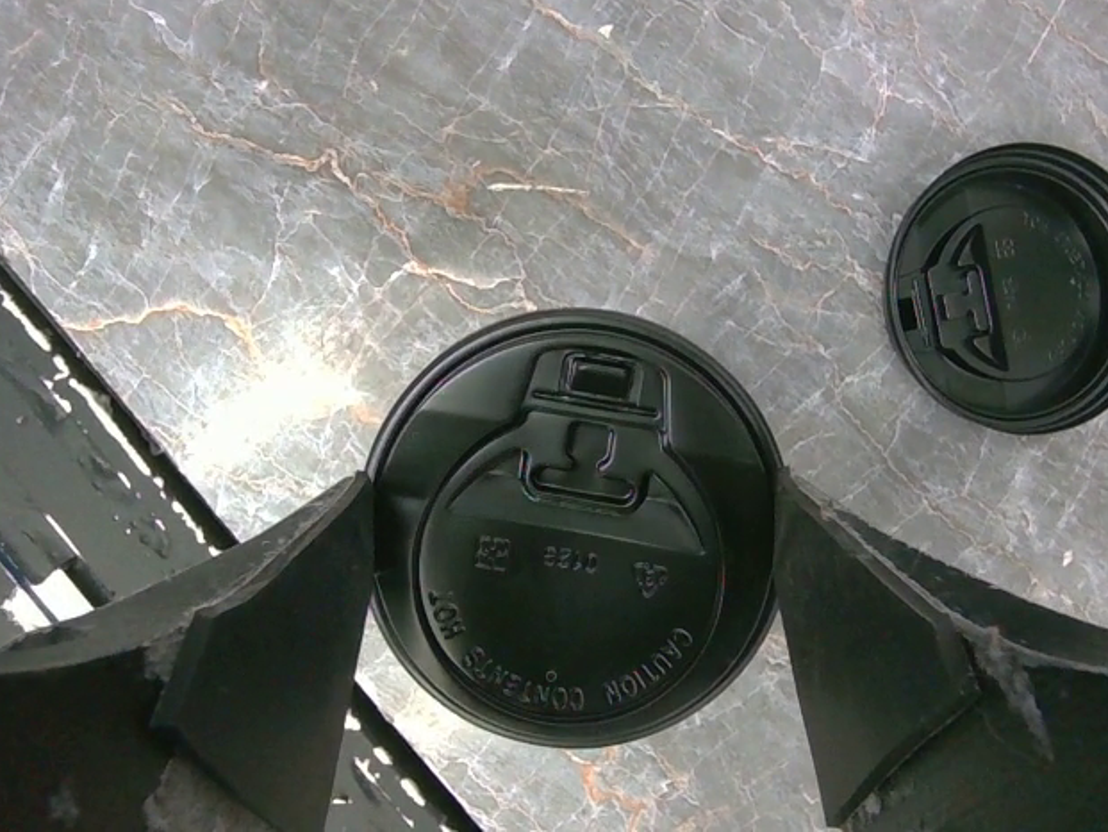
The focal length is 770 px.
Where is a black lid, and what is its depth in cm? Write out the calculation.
Location: (573, 466)
Edge pixels: (573, 311), (573, 745)
Size in pixels = 745 - 311 = 434 px
Actual size ~ 8.5 cm
Distance = focal length * actual size / size in pixels = 770 * 8.5 / 434 = 15.1 cm
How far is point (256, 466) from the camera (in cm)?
27.0
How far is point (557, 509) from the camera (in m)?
0.148
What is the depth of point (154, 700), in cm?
6.9
